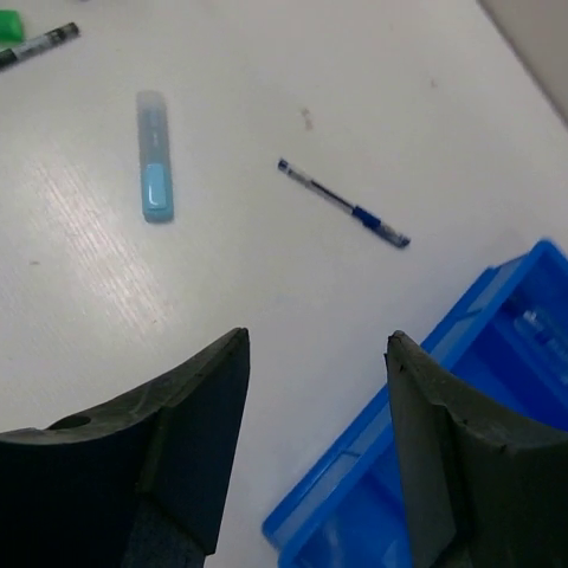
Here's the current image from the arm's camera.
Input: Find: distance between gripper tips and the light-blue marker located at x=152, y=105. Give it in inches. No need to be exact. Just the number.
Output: 14
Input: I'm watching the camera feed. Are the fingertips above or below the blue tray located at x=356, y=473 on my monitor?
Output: above
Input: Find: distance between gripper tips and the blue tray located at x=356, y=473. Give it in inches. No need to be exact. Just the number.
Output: 8
